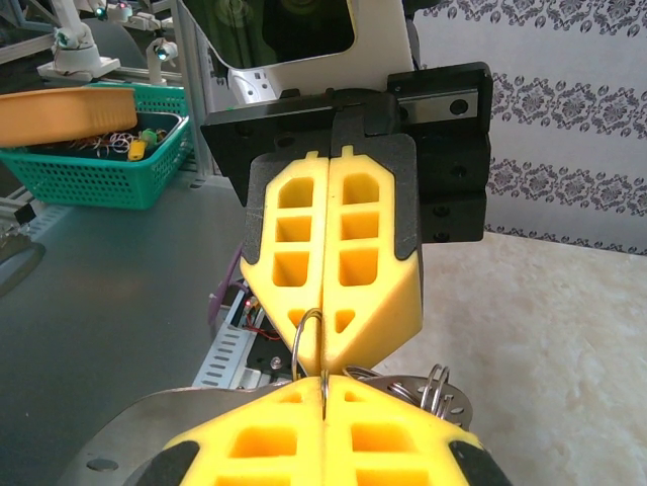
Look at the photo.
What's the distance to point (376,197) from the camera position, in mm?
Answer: About 117 mm.
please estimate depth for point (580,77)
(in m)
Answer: About 0.573 m.
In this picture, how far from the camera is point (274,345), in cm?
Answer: About 46.7 cm.
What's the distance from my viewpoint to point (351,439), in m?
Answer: About 0.067 m.
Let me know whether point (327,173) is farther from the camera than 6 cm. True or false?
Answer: True.
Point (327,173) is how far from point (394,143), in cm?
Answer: About 2.2 cm.
